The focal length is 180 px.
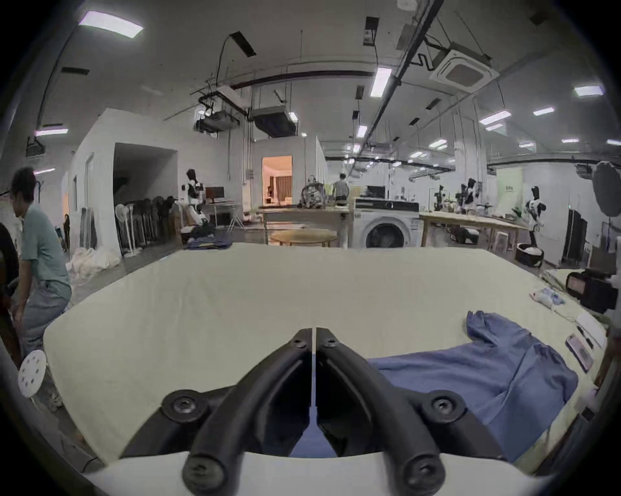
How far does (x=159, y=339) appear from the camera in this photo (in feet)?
0.951

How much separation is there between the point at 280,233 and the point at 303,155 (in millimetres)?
4953

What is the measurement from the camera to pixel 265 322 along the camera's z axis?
1.318 ft

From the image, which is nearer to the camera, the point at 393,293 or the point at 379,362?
the point at 379,362

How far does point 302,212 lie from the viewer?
5.309ft

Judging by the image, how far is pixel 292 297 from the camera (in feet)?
1.700

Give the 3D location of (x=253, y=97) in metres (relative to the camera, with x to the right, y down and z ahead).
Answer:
(-1.970, -5.166, 4.711)

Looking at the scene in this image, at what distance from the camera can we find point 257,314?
430 mm

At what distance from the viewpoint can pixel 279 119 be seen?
14.687 feet

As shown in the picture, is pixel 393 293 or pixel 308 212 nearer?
pixel 393 293

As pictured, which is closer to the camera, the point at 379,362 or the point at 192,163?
the point at 379,362

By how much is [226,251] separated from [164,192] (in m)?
4.922

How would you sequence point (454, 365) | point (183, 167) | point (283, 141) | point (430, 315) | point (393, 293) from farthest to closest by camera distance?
point (283, 141), point (183, 167), point (393, 293), point (430, 315), point (454, 365)

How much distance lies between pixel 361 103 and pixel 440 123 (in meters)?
3.510

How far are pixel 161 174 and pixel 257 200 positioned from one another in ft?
11.530

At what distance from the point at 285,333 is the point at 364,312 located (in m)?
0.211

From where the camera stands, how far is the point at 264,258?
0.835 meters

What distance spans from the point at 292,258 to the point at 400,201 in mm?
1103

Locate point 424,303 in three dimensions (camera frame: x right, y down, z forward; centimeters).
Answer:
(34.0, 16.3, 46.7)

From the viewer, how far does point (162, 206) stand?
11.153 feet

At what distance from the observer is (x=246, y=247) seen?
39.88 inches

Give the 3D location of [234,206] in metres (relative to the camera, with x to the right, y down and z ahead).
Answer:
(-2.513, -1.401, 5.660)

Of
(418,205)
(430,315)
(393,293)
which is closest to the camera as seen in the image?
(430,315)
